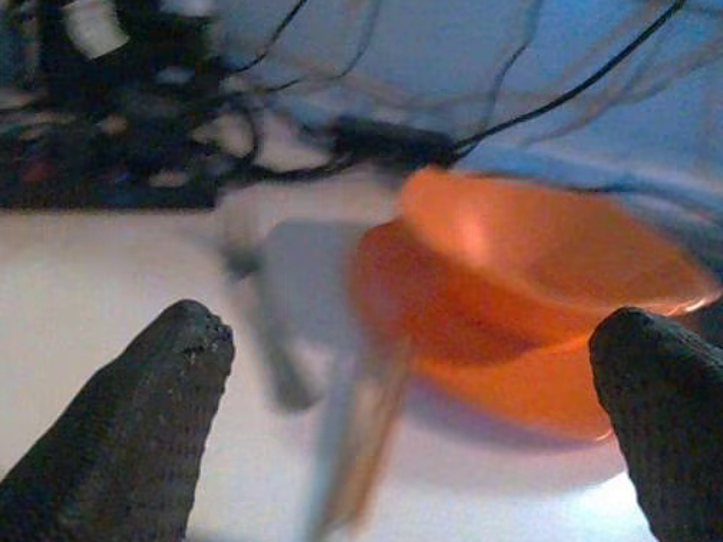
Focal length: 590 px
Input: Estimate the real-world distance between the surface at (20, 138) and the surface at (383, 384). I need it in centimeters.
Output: 31.6 centimeters
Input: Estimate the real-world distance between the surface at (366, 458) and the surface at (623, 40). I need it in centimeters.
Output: 50.7 centimeters
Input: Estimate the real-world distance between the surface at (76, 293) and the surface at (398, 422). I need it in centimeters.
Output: 19.9 centimeters
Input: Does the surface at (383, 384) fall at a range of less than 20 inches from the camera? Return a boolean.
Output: true
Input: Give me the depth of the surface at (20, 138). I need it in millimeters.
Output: 411 millimeters
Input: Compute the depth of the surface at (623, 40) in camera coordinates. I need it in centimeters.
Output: 57.0 centimeters
